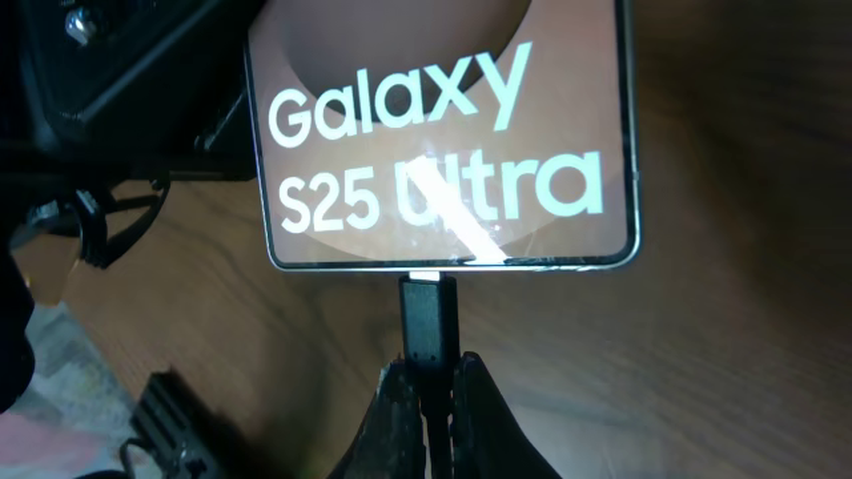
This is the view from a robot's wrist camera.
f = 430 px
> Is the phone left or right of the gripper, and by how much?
Right: 0.4 centimeters.
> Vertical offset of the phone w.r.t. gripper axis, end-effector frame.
Up: 6.0 centimeters.
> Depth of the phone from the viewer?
Roughly 7.7 centimeters.
